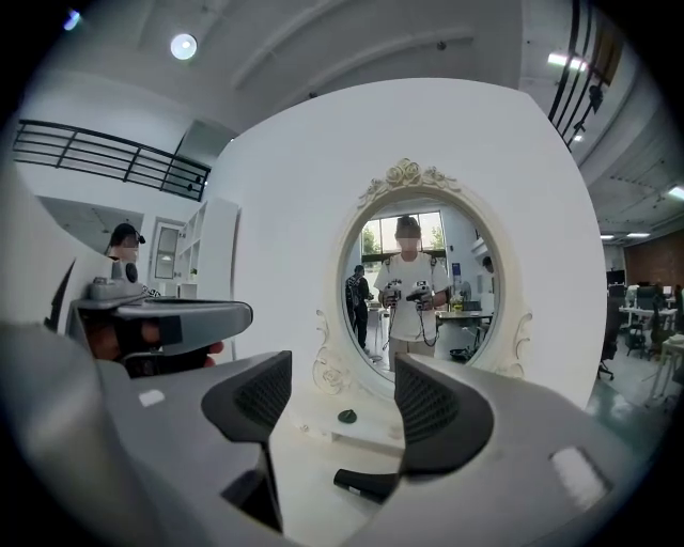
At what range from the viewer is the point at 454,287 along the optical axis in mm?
376

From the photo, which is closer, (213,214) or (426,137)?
(426,137)

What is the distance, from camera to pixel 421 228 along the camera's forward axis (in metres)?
0.42

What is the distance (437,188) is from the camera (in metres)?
0.37

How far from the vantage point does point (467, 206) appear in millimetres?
334

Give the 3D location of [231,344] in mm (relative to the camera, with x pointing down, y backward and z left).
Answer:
(550, -1042, 840)

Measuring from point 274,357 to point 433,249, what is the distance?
1.497 feet

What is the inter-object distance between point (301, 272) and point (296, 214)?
260mm

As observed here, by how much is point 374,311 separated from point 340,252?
0.21m

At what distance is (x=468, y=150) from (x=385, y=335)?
24.63 inches

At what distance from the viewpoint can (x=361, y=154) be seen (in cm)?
51.0

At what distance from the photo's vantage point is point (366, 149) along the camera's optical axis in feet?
1.66

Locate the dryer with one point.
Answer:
(363, 483)

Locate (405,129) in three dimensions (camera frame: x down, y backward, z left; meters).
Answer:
(-0.514, -0.439, -0.233)

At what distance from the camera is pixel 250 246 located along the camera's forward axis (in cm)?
94.4

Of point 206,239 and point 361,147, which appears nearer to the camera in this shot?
point 361,147

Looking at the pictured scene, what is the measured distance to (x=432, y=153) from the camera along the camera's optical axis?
0.39 meters

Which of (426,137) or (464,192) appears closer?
(464,192)
